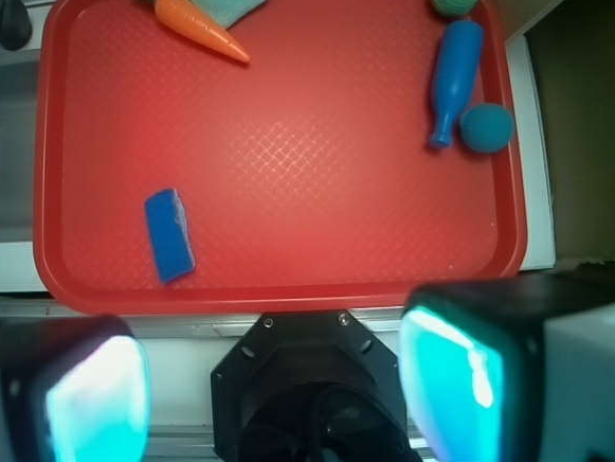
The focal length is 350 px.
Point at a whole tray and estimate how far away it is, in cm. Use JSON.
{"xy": [272, 154], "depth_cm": 29.3}
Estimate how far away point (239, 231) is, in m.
0.286
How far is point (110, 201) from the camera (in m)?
0.285
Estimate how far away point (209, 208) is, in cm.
28.7
